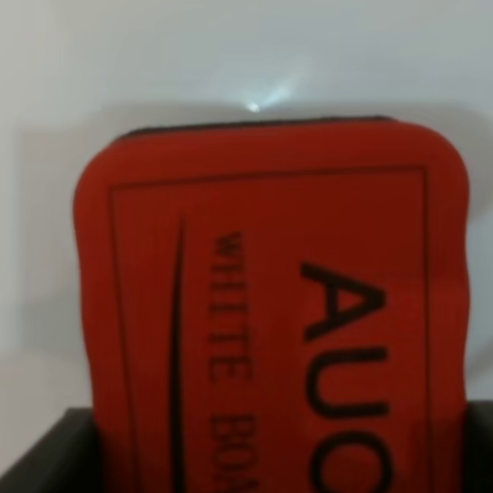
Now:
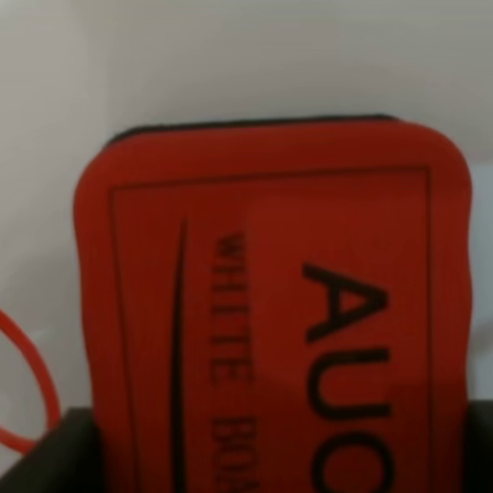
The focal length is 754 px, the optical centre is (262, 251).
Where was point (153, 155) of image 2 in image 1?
moved
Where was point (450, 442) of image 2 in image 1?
moved
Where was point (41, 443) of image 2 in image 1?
on the gripper
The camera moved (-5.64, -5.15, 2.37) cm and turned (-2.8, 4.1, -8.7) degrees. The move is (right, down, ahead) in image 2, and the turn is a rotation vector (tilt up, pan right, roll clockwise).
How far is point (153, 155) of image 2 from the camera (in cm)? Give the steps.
In image 1: it moved, so can't triangulate
Estimated depth ~ 10.2 cm
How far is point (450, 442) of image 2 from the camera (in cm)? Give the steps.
In image 1: it moved, so can't triangulate
Estimated depth ~ 11.1 cm
